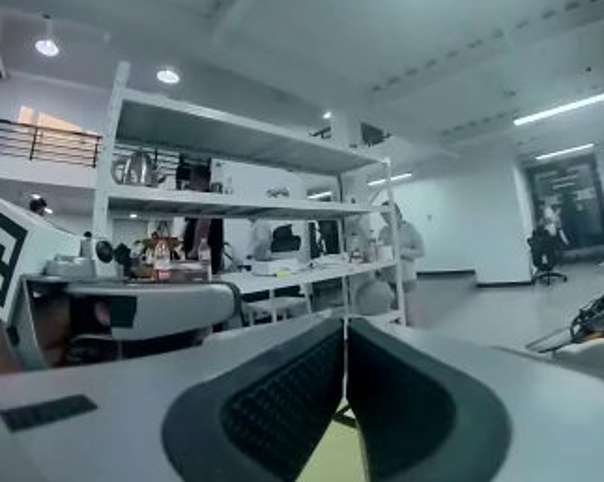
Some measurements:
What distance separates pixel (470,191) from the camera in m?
~5.08 m
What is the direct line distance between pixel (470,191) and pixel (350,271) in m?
~4.61 m
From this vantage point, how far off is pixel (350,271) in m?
~1.90 m
